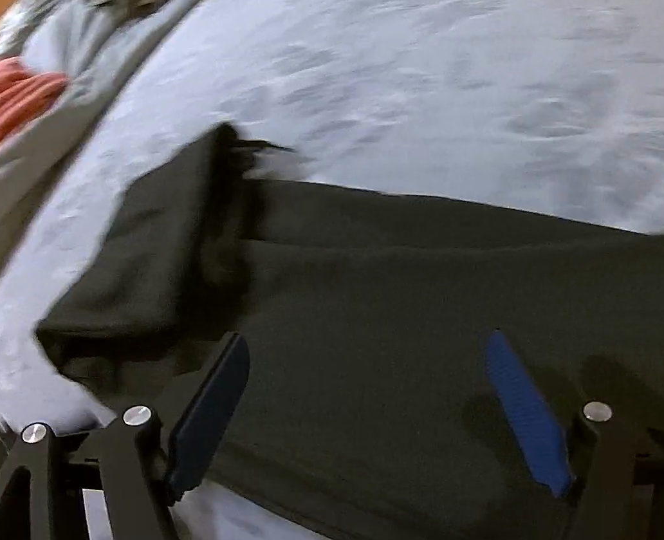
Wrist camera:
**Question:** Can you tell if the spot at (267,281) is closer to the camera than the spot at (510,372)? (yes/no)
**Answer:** No.

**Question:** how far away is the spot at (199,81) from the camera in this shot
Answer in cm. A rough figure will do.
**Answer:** 51 cm.

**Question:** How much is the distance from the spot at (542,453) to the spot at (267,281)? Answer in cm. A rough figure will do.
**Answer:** 19 cm.

